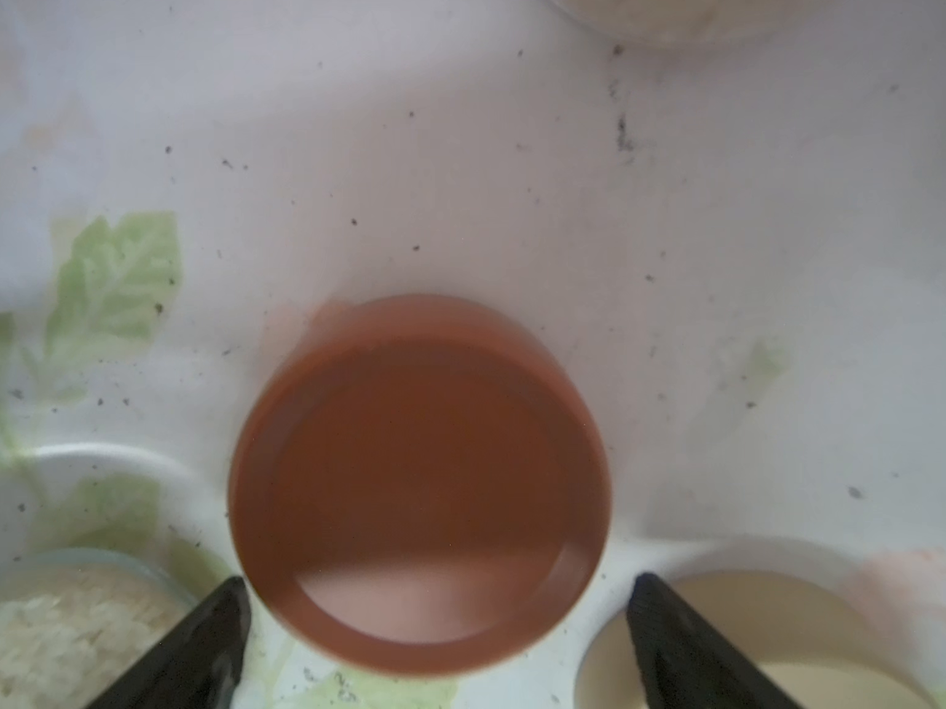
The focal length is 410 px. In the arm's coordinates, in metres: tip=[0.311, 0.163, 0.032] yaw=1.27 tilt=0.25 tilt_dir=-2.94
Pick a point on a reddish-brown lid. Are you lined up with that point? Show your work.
Reddish-brown lid: pixel (419, 480)
Where the gripper would land: (442, 592)
Error right in the picture ≈ -0.005 m
Error up in the picture ≈ 0.027 m
Picture right, in the arm's axes = (cos(yaw), sin(yaw)) = (cos(1.27), sin(1.27)) = (0.296, 0.955)
Picture up, in the arm's axes = (-sin(yaw), cos(yaw)) = (-0.955, 0.296)
Move = error right × picture right + error up × picture up = -0.005 × (0.296, 0.955) + 0.027 × (-0.955, 0.296) = (-0.027, 0.003) m
New position = tip + move = (0.311, 0.163) + (-0.027, 0.003) = (0.284, 0.166) m
Distance to move = √((-0.027)² + 0.003²) = 0.027 m
Lined up (within 0.02 m)? 0.027 ≥ 0.02, so no
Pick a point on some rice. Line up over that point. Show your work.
Rice: pixel (38, 649)
Where the gripper would land: (442, 592)
Error right in the picture ≈ -0.097 m
Error up in the picture ≈ -0.017 m
Picture right, in the arm's axes = (cos(yaw), sin(yaw)) = (cos(1.27), sin(1.27)) = (0.296, 0.955)
Picture up, in the arm's axes = (-sin(yaw), cos(yaw)) = (-0.955, 0.296)
Move = error right × picture right + error up × picture up = -0.097 × (0.296, 0.955) + (-0.017) × (-0.955, 0.296) = (-0.012, -0.098) m
New position = tip + move = (0.311, 0.163) + (-0.012, -0.098) = (0.299, 0.065) m
Distance to move = √((-0.012)² + (-0.098)²) = 0.099 m
Lined up before moving (within 0.02 m)? 0.099 ≥ 0.02, so no
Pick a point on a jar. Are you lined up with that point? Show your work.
Jar: pixel (656, 8)
Where the gripper would land: (442, 592)
Error right in the picture ≈ 0.039 m
Error up in the picture ≈ 0.115 m
Picture right, in the arm's axes = (cos(yaw), sin(yaw)) = (cos(1.27), sin(1.27)) = (0.296, 0.955)
Picture up, in the arm's axes = (-sin(yaw), cos(yaw)) = (-0.955, 0.296)
Move = error right × picture right + error up × picture up = 0.039 × (0.296, 0.955) + 0.115 × (-0.955, 0.296) = (-0.098, 0.071) m
New position = tip + move = (0.311, 0.163) + (-0.098, 0.071) = (0.213, 0.234) m
Distance to move = √((-0.098)² + 0.071²) = 0.121 m
Lined up (within 0.02 m)? 0.121 ≥ 0.02, so no
